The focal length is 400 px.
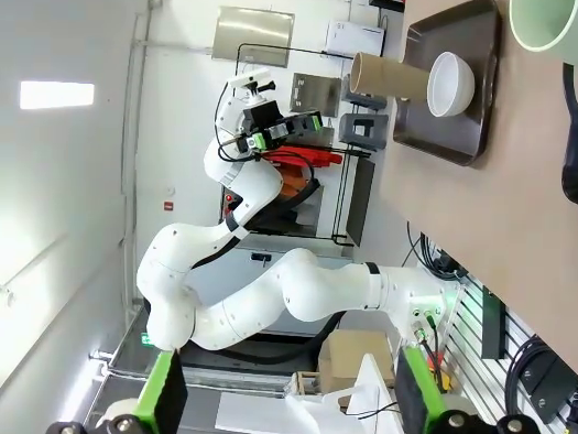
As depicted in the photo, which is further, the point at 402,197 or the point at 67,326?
the point at 67,326

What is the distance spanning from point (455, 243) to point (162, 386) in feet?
2.026

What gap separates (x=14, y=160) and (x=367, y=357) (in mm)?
2407

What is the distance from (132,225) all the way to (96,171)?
133.3 centimetres

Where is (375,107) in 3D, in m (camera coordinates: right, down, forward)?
(0.902, -1.145, 3.997)

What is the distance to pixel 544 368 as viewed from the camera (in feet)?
1.675

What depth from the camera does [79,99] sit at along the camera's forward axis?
3030mm

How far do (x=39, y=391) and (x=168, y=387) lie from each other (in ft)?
10.610

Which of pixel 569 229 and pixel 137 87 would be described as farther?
pixel 137 87

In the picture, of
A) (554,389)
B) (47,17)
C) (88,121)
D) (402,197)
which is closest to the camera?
(554,389)

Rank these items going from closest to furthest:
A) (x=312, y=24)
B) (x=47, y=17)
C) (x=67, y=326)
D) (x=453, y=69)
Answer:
(x=453, y=69)
(x=47, y=17)
(x=67, y=326)
(x=312, y=24)

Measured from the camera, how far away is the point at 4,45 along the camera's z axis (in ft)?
6.032

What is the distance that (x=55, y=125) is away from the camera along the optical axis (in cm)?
269.4

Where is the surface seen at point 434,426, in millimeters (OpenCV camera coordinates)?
(37, 53, 87)

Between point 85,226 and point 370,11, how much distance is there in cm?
383.6

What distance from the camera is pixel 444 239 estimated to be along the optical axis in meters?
0.678

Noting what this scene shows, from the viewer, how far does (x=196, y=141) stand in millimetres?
4624

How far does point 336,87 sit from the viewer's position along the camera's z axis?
4.404 m

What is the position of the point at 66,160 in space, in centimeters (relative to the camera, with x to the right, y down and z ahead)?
(-182.7, -48.9, 292.9)

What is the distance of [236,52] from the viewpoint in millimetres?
4347

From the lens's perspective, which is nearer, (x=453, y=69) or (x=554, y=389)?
(x=554, y=389)

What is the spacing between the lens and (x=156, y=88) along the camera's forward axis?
4451 millimetres

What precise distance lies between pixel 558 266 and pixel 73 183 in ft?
11.370
